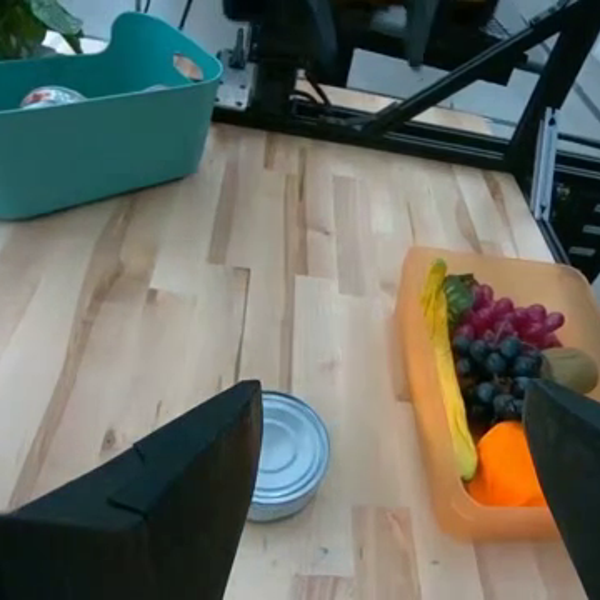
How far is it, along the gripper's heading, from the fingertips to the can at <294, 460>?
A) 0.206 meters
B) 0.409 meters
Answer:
A) 0.206 meters
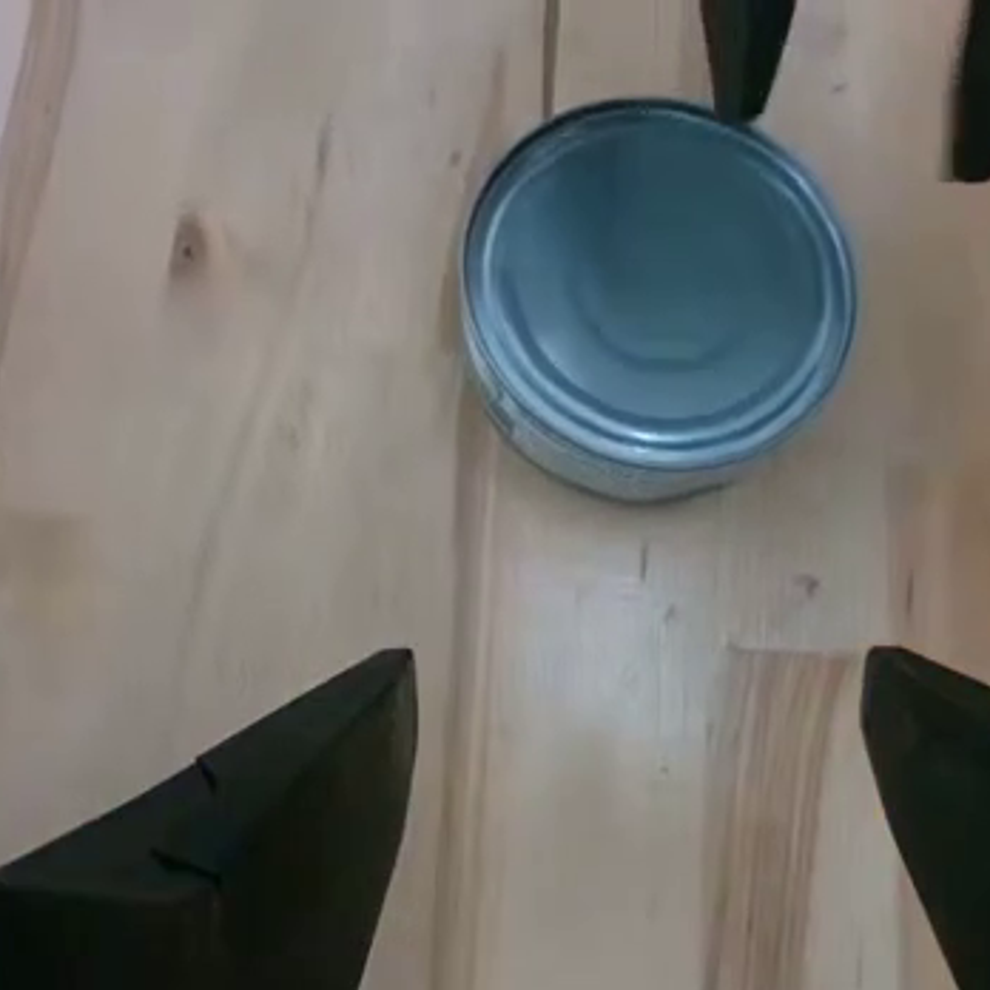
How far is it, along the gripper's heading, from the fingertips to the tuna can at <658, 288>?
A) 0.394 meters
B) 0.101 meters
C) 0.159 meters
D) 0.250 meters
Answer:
B) 0.101 meters
